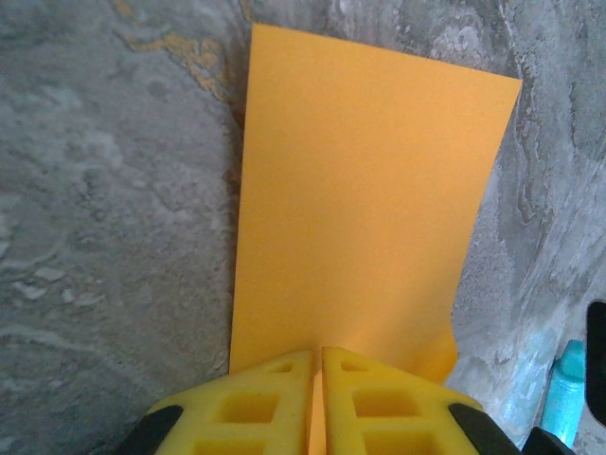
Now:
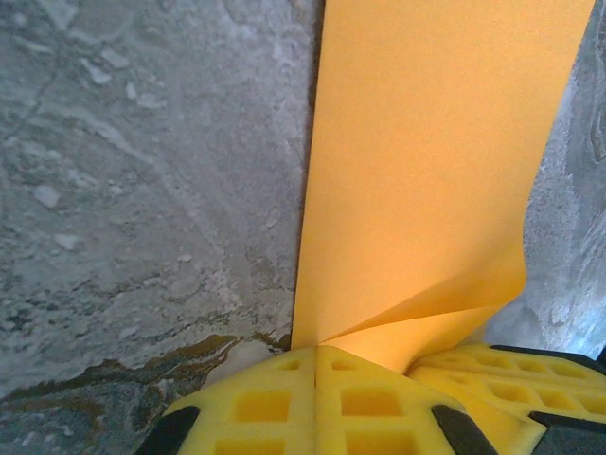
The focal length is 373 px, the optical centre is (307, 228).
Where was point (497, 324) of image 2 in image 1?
[447, 379]
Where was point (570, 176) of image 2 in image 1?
[503, 242]
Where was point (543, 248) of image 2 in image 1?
[483, 306]
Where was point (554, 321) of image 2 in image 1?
[500, 360]
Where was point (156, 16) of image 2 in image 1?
[90, 227]
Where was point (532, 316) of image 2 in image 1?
[479, 362]
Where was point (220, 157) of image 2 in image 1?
[162, 326]
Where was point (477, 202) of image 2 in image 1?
[418, 289]
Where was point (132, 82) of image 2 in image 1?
[67, 289]
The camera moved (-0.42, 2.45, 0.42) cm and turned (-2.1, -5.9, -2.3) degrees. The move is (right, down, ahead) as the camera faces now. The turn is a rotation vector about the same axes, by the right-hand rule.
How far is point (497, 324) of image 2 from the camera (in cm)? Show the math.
Same point in image 1: (447, 379)
Lens distortion: small
Without the rotation = (447, 379) rotated by (2.1, 5.9, 2.3) degrees = (484, 376)
Shift in y = 376 - 324 = 52 px
Pixels from centre = 376 - 228 = 148 px
Depth = (focal length × move down - pixels from centre × move ahead) / shift = (373 × 2.45 - 148 × 0.42) / 52 = (913.85 - 62.16) / 52 = 851.69 / 52 = 16.4 cm
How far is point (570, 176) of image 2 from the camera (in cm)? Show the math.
Same point in image 1: (503, 242)
Lens distortion: small
Without the rotation = (503, 242) rotated by (2.1, 5.9, 2.3) degrees = (554, 238)
Shift in y = 238 - 176 = 62 px
Pixels from centre = 238 - 228 = 10 px
Depth = (focal length × move down - pixels from centre × move ahead) / shift = (373 × 2.45 - 10 × 0.42) / 62 = (913.85 - 4.2) / 62 = 909.65 / 62 = 14.7 cm
